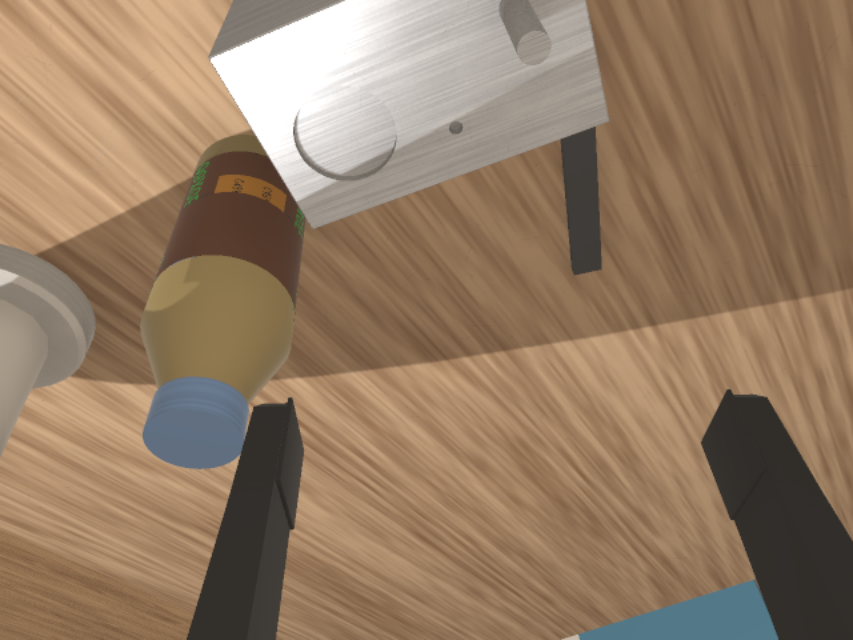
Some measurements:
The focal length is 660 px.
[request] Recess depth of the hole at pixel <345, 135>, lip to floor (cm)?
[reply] 0.3 cm
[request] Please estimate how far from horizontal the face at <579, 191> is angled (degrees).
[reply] 0 degrees
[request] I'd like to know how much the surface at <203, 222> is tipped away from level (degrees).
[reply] 90 degrees
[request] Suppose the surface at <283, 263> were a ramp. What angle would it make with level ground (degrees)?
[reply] 90 degrees
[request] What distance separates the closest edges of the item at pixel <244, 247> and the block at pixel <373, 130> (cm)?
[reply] 2.0 cm
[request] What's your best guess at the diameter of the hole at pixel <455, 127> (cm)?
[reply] 0.5 cm
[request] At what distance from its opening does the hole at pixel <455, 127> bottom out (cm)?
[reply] 0.3 cm
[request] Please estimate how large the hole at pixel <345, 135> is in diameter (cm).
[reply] 3.3 cm
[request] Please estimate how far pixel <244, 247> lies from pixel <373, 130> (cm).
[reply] 6.4 cm
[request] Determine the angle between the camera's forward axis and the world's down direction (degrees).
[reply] 43 degrees
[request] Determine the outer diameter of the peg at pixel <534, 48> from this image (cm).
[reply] 0.9 cm
